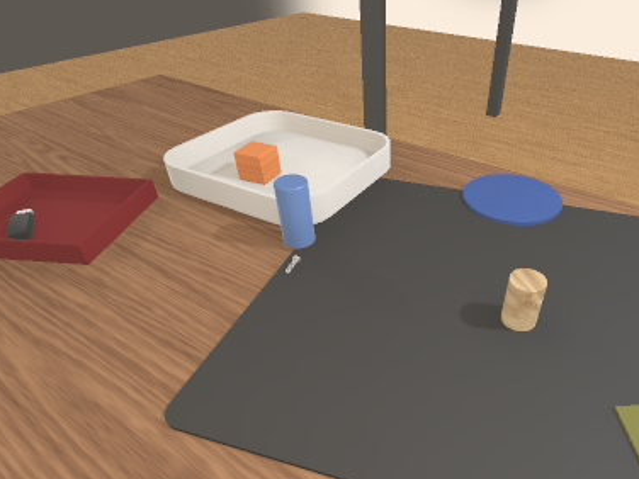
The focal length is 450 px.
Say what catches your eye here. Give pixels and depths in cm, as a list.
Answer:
- tray (298,155): 57.5 cm
- cube (257,162): 50.2 cm
- coaster (512,199): 44.6 cm
- cylinder (524,299): 28.6 cm

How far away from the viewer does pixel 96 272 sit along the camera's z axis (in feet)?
1.376

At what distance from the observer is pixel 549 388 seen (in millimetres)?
260

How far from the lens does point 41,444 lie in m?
0.283

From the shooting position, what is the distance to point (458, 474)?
22.4cm

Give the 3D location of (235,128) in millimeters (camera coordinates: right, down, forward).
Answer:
(-97, -138, 608)

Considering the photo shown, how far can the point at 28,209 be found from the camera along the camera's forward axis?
1.638 feet

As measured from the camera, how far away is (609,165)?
2.129 metres

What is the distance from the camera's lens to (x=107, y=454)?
27.1 centimetres

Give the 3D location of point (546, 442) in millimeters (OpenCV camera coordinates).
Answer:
(131, 117, 231)

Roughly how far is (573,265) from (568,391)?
0.139 metres

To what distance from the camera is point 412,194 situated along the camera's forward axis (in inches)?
18.90
